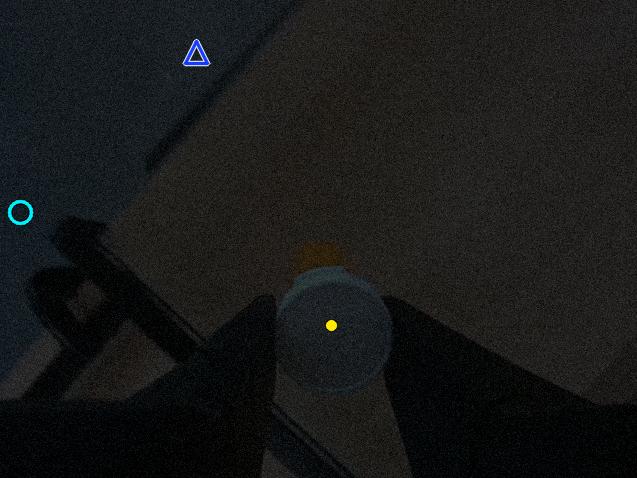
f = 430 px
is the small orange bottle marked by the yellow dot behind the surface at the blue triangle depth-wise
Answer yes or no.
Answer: No
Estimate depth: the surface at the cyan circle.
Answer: ~44.0 in
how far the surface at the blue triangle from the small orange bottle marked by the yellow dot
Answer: ~46.5 in
